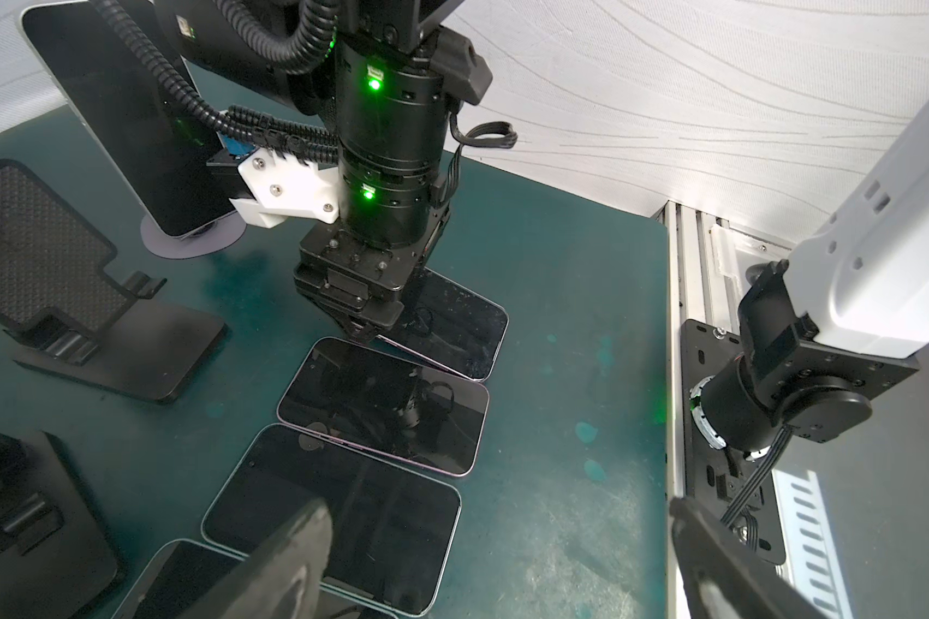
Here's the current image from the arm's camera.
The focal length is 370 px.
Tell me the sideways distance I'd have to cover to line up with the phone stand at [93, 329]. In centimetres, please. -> 26.2cm to the left
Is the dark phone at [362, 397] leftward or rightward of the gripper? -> Left
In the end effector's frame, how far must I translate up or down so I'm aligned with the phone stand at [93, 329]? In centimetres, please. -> 2.9cm down
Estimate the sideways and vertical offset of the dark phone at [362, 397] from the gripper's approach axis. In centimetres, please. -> 10.3cm to the left; 9.3cm down
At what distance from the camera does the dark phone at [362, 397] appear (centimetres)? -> About 28.2cm
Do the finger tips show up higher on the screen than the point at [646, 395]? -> No
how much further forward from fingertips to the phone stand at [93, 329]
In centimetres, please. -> About 15.0cm
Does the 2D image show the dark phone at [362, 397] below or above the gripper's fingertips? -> Above
